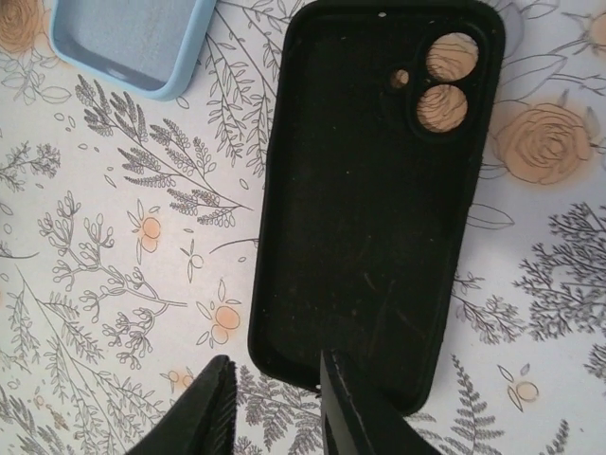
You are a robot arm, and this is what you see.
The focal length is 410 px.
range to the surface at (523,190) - 0.15 metres
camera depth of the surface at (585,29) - 0.14 metres
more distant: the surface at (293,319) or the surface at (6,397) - the surface at (6,397)
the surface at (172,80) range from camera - 0.17 metres
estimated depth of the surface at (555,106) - 0.14 metres
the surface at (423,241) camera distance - 0.16 metres
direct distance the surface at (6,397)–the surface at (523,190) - 0.31 metres
